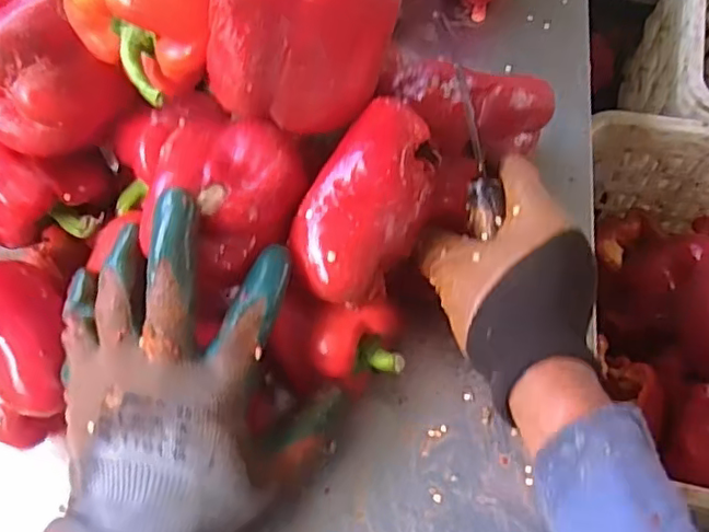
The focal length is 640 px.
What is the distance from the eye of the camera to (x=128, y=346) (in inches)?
12.77

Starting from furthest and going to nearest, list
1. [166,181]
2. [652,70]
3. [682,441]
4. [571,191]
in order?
[652,70]
[682,441]
[571,191]
[166,181]

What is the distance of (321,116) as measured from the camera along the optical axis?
0.36 meters

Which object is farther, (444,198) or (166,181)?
(444,198)

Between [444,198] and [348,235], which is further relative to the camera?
[444,198]

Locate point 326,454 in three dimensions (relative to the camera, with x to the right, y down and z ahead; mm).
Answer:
(-18, 119, 405)

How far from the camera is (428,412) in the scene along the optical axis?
0.42m

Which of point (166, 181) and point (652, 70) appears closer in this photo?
point (166, 181)

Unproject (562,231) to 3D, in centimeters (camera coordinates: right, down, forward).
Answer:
(11.5, -1.9, 35.4)

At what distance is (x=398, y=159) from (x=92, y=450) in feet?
0.72

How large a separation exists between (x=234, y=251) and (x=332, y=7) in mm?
136

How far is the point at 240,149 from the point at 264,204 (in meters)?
0.04

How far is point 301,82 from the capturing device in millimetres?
344

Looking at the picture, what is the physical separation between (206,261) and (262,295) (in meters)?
0.04

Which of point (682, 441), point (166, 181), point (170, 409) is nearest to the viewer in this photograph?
point (170, 409)

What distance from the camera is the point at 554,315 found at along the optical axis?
34.6 centimetres

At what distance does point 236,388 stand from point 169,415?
0.04m

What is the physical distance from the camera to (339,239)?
34.7cm

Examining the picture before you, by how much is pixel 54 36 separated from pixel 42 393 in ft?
0.66

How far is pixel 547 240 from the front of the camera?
352mm

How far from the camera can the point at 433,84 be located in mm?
415

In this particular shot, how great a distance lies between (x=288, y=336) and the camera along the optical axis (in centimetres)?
37.8

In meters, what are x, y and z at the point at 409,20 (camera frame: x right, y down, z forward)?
(0.048, -0.215, 0.560)
